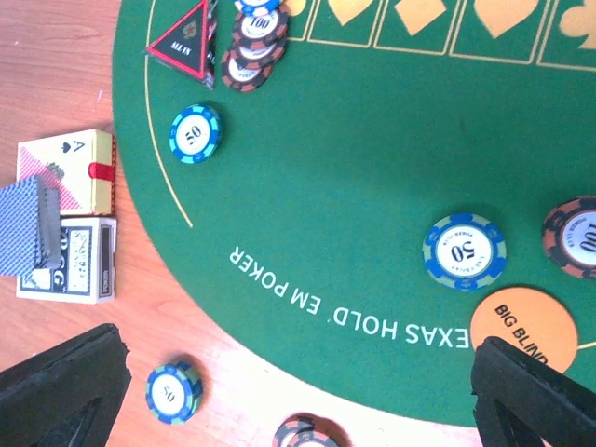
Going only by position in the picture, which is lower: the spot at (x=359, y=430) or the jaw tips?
the spot at (x=359, y=430)
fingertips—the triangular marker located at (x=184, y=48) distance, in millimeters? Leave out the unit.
247
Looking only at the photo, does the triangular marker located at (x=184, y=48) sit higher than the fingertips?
yes
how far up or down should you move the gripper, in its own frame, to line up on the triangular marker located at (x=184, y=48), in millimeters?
up 72
